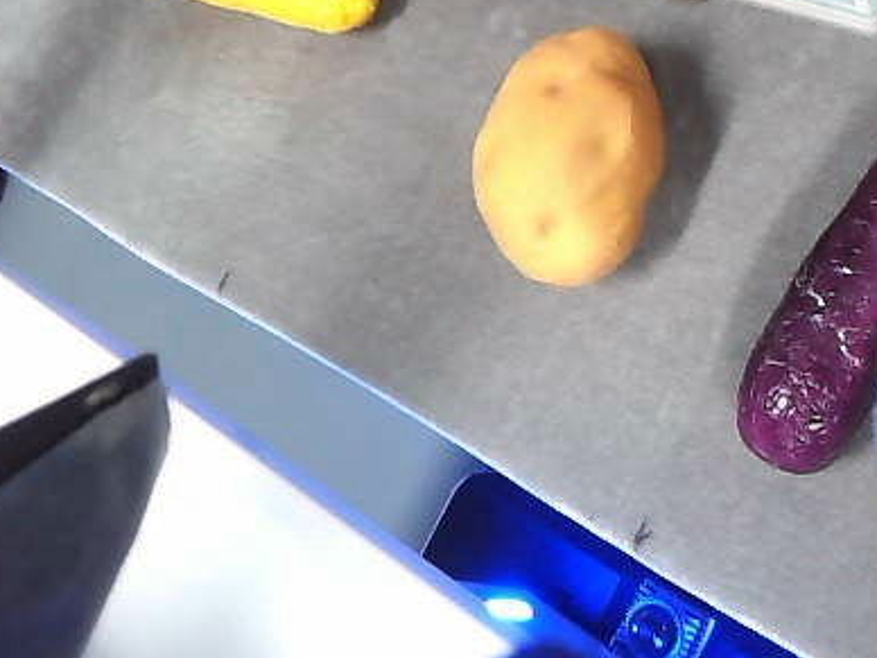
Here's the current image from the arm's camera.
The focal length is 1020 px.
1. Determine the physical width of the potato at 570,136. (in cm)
6.3cm
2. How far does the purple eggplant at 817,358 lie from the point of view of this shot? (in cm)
30.5cm
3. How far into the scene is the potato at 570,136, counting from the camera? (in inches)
13.4in
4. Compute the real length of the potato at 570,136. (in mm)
90mm
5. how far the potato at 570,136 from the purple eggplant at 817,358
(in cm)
10.5cm
